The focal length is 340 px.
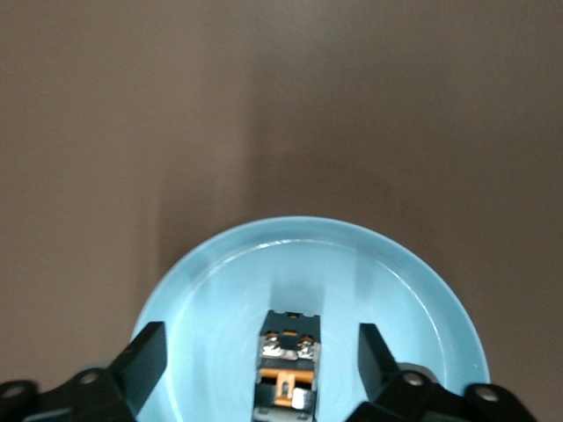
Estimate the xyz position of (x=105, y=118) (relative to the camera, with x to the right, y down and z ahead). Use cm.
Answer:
(-10.5, -5.6, 19.7)

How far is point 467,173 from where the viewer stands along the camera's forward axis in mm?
180

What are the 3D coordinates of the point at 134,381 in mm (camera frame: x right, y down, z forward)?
(-53, 58, 119)

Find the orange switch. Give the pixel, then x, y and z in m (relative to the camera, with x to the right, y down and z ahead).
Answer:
[286,369], at (0.001, 0.069, 0.152)

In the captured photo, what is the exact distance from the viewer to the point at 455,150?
7.09 inches

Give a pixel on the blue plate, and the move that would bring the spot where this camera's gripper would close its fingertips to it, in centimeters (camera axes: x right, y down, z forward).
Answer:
(211, 290), offset (-3.0, -2.0, 2.5)

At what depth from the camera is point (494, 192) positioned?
0.588 ft

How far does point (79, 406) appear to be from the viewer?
91 mm

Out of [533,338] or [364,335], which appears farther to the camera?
[533,338]

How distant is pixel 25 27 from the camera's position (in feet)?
0.653

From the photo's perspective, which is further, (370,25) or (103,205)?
(103,205)

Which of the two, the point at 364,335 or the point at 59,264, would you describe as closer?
the point at 364,335

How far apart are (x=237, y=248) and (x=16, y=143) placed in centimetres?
15.1

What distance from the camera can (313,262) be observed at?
18.3 cm

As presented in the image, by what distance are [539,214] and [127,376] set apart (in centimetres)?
20.6

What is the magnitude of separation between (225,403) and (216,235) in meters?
0.097

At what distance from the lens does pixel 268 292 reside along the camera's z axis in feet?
0.614

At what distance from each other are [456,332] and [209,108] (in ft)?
0.584

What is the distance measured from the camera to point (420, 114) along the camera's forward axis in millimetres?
181
